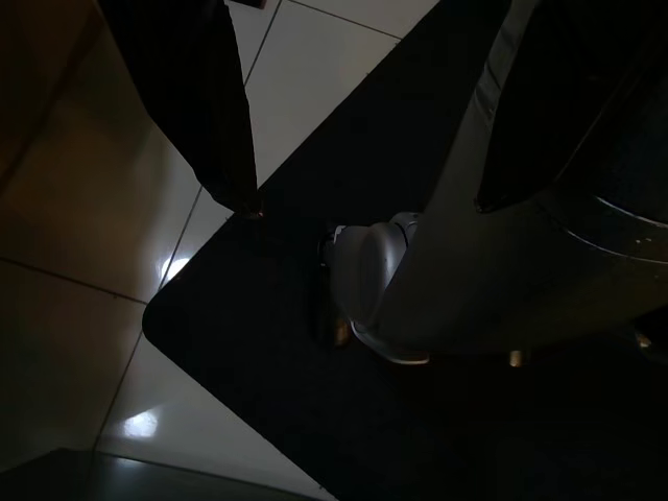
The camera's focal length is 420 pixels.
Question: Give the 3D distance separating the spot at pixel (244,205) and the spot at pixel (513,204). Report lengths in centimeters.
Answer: Around 6.7 cm

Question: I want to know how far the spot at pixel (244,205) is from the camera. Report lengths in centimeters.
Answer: Around 10.6 cm

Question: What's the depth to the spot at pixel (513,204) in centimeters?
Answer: Around 10.6 cm

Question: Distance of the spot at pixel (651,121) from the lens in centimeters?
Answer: Around 6.4 cm

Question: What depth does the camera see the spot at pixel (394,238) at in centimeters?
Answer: Around 26.3 cm

